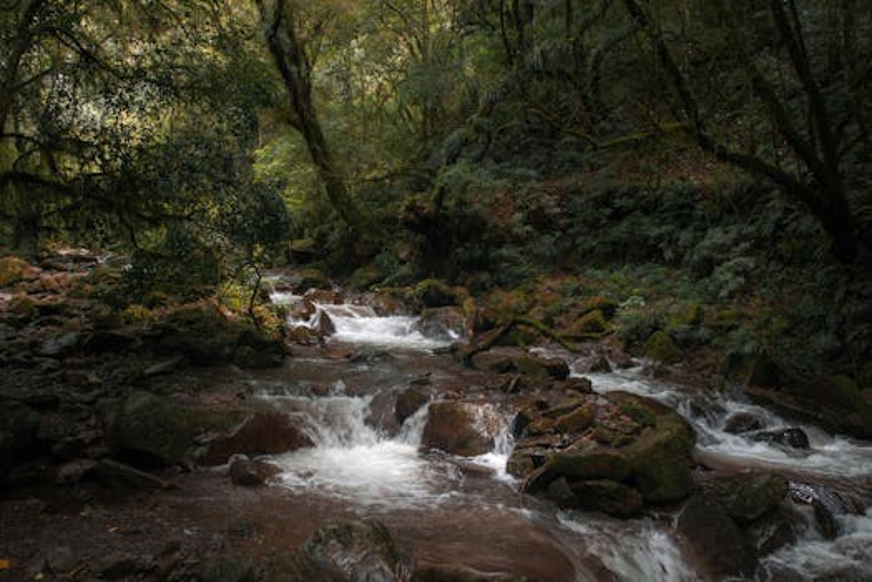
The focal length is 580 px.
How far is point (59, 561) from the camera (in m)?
3.957
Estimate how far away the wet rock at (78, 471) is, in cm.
527.9
